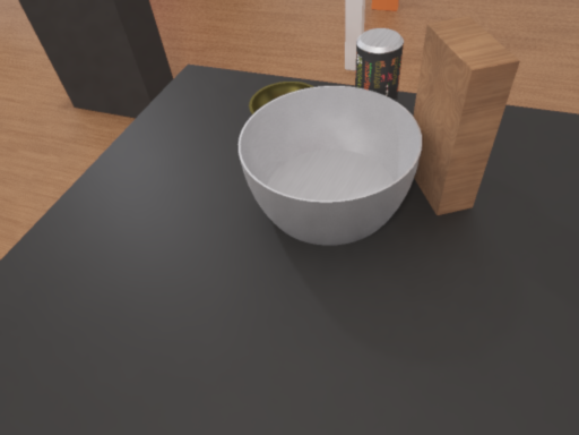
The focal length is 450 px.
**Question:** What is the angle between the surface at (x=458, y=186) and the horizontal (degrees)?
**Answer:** 90 deg.

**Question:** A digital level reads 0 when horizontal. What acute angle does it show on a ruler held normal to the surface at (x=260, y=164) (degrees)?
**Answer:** 16 deg.

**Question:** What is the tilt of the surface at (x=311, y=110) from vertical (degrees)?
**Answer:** 7 deg.

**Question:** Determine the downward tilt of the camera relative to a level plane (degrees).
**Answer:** 48 deg.

